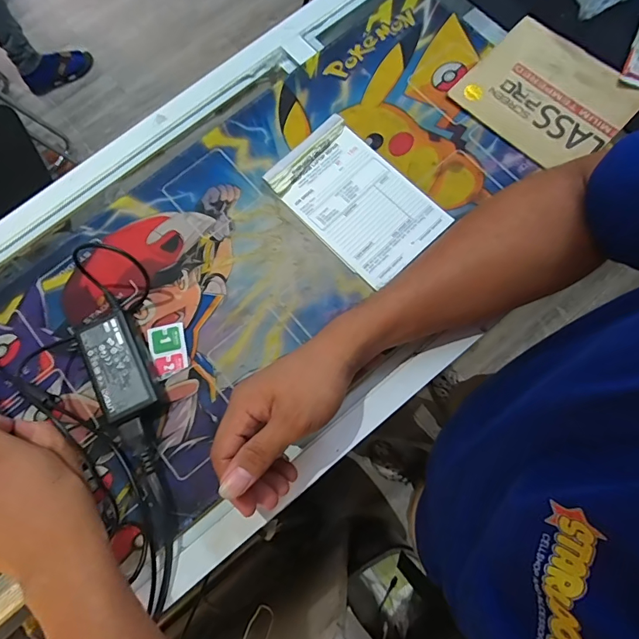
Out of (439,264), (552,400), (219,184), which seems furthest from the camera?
(219,184)

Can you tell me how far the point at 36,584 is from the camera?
0.279 meters

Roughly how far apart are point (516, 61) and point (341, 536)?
3.532 ft

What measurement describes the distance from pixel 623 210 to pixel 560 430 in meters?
0.165

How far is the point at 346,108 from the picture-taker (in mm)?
459

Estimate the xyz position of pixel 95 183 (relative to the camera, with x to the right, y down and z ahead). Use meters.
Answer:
(-0.243, -0.148, 0.470)

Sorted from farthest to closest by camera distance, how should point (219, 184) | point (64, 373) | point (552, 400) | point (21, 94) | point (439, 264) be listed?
point (21, 94)
point (219, 184)
point (64, 373)
point (439, 264)
point (552, 400)

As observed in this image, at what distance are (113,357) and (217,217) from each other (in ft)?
0.550

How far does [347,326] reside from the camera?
0.331 metres

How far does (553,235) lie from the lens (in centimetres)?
32.4

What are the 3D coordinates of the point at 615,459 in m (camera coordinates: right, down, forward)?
(0.160, 0.075, 0.223)

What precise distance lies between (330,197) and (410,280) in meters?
0.143

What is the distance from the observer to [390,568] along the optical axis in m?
1.105

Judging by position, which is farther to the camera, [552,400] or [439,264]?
[439,264]

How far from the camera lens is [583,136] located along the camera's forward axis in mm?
433

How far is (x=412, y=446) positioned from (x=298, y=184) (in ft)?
3.692

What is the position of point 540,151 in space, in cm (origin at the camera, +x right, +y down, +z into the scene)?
(22.8, -17.3, 43.7)

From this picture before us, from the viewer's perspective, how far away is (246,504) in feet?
1.003

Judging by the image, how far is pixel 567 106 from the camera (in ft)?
1.465

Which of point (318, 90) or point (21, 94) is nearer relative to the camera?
point (318, 90)

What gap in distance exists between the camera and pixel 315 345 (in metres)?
0.329

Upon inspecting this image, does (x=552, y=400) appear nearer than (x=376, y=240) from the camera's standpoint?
Yes

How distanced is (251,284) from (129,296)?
120mm
